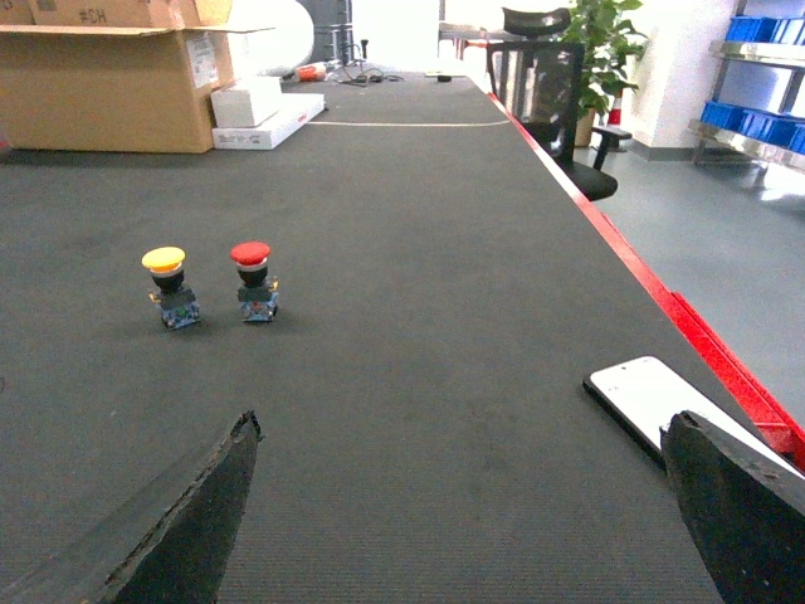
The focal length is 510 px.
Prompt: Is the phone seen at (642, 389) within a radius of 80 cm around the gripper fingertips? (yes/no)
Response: yes

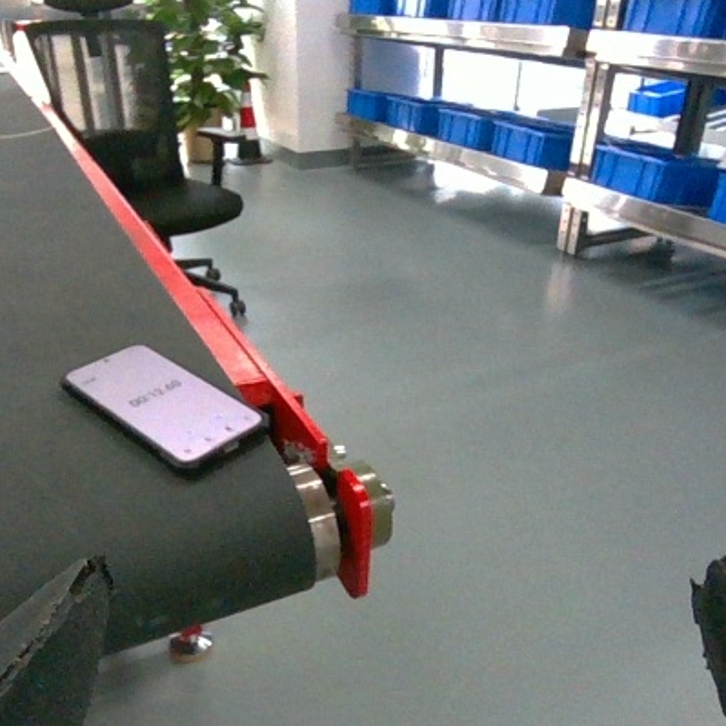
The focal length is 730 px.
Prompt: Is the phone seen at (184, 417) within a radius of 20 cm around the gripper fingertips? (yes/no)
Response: no

